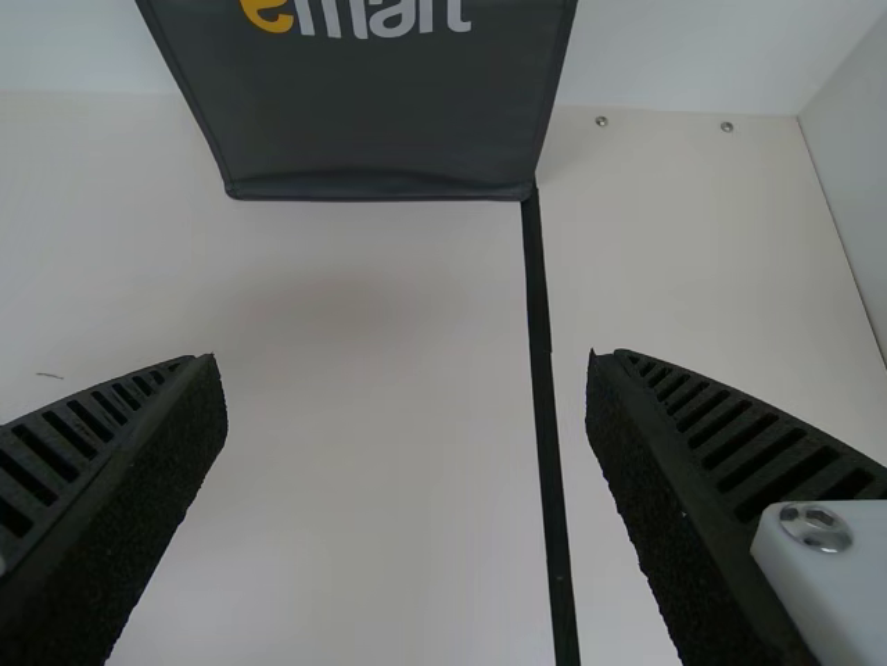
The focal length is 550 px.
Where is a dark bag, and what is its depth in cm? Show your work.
Position in the image: (355, 100)
Endpoints: (187, 99), (552, 99)
Apparent size = 552 - 187 = 365 px
Real size: about 28.8 cm
Depth = focal length * real size / apparent size = 550 * 28.8 / 365 = 43.4 cm
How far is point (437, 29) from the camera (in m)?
0.362
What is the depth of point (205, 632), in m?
0.372
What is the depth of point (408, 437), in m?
0.435
